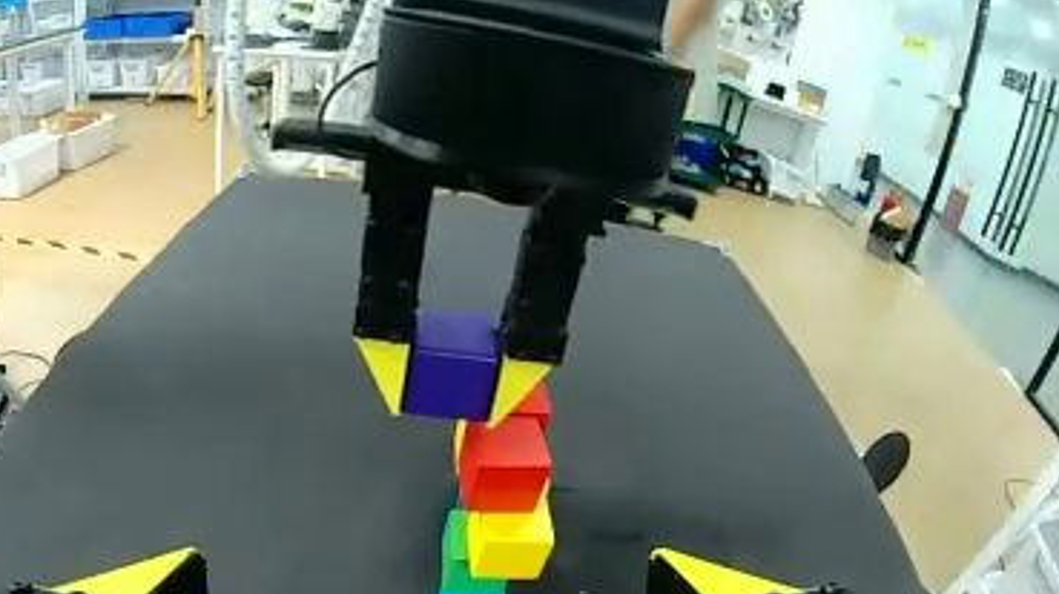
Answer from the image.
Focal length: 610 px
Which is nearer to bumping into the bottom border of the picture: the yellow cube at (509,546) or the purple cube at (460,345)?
the yellow cube
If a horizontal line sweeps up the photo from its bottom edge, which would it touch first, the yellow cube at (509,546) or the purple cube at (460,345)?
the yellow cube
